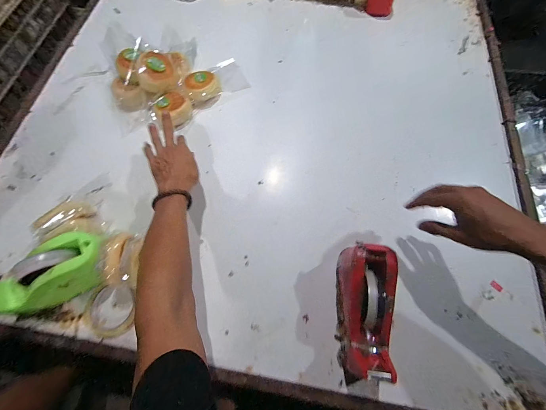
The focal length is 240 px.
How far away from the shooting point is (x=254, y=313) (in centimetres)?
44.6

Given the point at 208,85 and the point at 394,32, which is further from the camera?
the point at 394,32

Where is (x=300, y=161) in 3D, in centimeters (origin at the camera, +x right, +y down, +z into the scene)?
(6.4, -10.2, 55.4)

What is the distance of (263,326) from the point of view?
0.44 meters

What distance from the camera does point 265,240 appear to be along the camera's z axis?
48.6cm

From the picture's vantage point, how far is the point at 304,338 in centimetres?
42.9

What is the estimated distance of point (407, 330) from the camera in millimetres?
432

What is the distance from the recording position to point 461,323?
1.399ft

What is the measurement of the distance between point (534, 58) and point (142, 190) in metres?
1.22

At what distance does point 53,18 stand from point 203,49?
0.43m

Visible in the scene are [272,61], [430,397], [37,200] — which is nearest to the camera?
[430,397]

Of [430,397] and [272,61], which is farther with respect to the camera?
[272,61]

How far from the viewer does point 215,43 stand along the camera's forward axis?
65.5cm

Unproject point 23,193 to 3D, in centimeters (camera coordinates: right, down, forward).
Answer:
(-54.9, -2.5, 52.5)

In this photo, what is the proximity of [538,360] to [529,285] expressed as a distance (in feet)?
0.39

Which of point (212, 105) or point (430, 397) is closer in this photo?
point (430, 397)

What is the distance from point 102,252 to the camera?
0.40 meters

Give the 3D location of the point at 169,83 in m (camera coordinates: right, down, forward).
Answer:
(-0.245, -0.288, 0.565)

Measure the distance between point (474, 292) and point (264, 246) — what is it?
1.315 feet

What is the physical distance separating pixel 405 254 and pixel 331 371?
257mm

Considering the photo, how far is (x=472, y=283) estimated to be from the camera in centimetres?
44.6

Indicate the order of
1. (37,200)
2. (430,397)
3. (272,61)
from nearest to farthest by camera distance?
(430,397)
(37,200)
(272,61)

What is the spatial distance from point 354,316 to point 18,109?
90.2 cm
